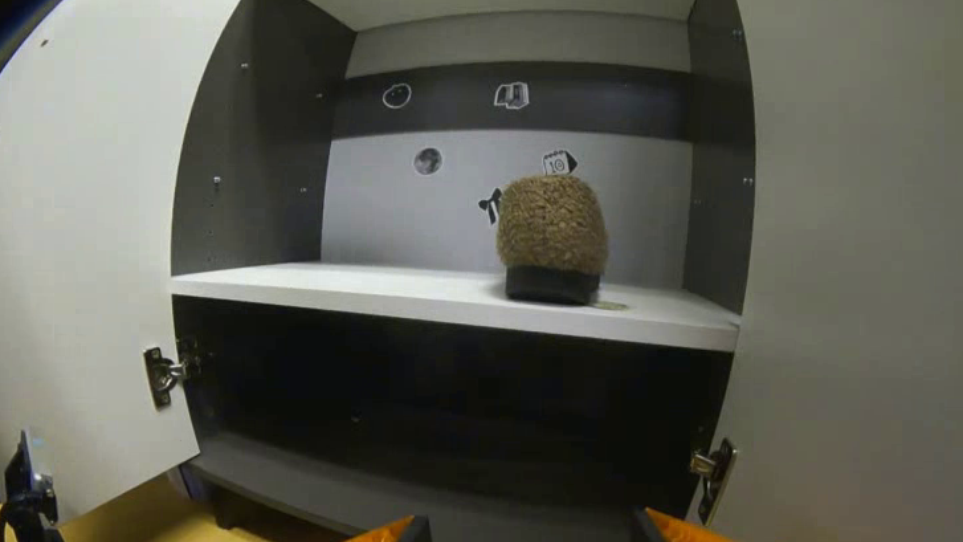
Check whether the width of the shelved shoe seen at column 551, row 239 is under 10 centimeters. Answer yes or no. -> yes
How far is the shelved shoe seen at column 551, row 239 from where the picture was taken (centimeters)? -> 24 centimeters
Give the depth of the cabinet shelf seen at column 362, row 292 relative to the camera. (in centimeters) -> 27 centimeters
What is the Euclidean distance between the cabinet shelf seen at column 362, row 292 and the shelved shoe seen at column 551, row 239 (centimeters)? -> 13 centimeters
